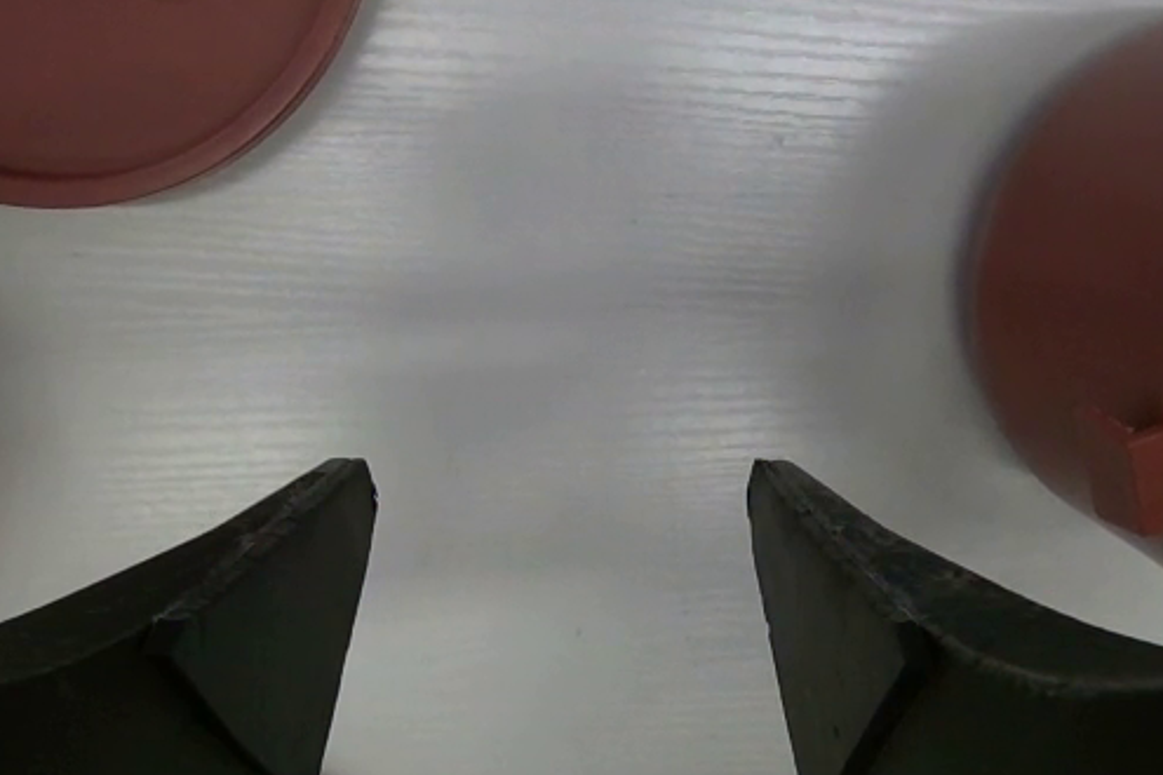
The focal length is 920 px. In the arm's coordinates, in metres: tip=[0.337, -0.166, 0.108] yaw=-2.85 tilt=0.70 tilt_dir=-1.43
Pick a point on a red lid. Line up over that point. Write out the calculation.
Red lid: at (5, 71)
Spot straight below the gripper: (526, 367)
Error right in the image ≈ -0.116 m
Error up in the image ≈ 0.074 m
Image right, in the arm's axes = (cos(yaw), sin(yaw)) = (cos(-2.85), sin(-2.85)) = (-0.958, -0.287)
Image up, in the arm's axes = (-sin(yaw), cos(yaw)) = (0.287, -0.958)
Move = error right × image right + error up × image up = -0.116 × (-0.958, -0.287) + 0.074 × (0.287, -0.958) = (0.132, -0.038) m
New position = tip + move = (0.337, -0.166) + (0.132, -0.038) = (0.469, -0.204) m
Length of the move = √(0.132² + (-0.038)²) = 0.137 m
Already lined up (within 0.02 m)? 0.137 ≥ 0.02, so no
